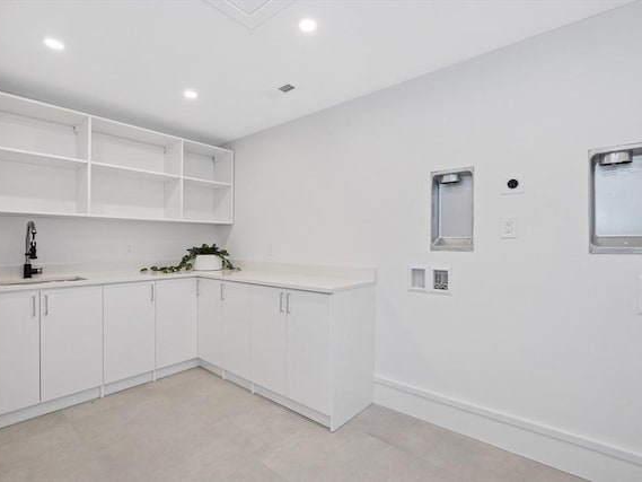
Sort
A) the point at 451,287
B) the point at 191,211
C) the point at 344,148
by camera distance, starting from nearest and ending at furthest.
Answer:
the point at 451,287
the point at 344,148
the point at 191,211

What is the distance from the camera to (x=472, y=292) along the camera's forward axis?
2072 mm

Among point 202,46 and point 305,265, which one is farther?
point 305,265

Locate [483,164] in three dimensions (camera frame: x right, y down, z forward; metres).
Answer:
(1.00, -0.47, 2.05)

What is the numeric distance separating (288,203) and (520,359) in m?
2.13

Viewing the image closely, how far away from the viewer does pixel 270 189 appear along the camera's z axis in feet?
10.7

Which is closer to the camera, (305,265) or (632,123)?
(632,123)

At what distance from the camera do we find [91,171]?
2828 millimetres

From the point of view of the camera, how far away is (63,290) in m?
2.24

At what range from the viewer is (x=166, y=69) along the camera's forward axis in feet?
6.98

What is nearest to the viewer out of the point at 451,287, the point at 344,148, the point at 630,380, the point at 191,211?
the point at 630,380

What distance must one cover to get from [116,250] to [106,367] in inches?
43.9

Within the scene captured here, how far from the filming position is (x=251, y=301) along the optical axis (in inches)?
100

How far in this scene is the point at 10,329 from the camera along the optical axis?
201 cm

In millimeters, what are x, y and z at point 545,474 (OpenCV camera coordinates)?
(1154, 1204, 1727)

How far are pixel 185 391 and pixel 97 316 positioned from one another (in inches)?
35.2

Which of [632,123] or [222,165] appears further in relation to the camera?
[222,165]

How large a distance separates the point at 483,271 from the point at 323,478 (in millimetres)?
1465

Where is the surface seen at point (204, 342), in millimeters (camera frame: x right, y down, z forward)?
(-1082, 940, 2969)

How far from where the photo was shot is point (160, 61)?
2.04m

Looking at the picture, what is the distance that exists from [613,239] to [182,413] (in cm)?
278

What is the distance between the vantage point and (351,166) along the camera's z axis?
2627 millimetres

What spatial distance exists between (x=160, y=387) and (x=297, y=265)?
4.97 feet
